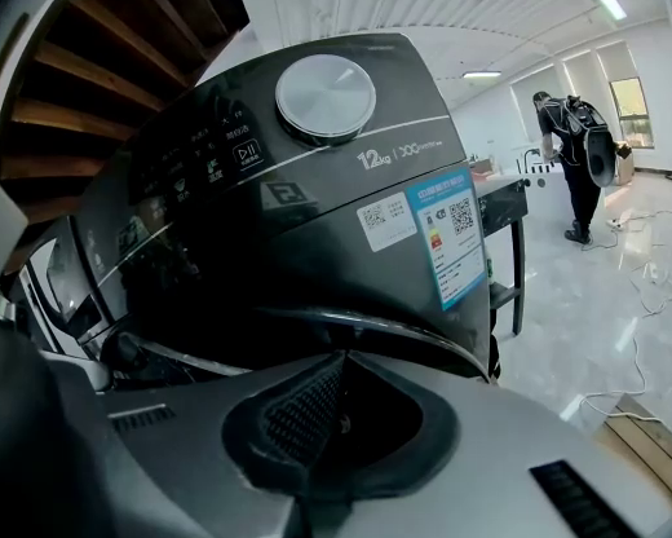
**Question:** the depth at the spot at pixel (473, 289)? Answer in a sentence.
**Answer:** It's about 16.5 centimetres away.

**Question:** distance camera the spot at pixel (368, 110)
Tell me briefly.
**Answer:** 10.1 centimetres or so.

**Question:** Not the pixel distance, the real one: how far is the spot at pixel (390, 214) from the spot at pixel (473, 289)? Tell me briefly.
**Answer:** 11.6 centimetres or so.

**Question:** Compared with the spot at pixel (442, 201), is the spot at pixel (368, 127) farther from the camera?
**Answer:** No.

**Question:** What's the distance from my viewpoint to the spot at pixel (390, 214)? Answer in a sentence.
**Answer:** The camera is 13.4 centimetres from the spot at pixel (390, 214).

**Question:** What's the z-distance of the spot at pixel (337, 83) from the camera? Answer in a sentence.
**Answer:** The camera is 9.4 centimetres from the spot at pixel (337, 83).

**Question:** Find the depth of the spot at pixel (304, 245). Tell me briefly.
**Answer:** Roughly 13.3 centimetres.

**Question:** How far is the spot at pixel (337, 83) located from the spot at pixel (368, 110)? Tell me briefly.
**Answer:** Roughly 2.7 centimetres.

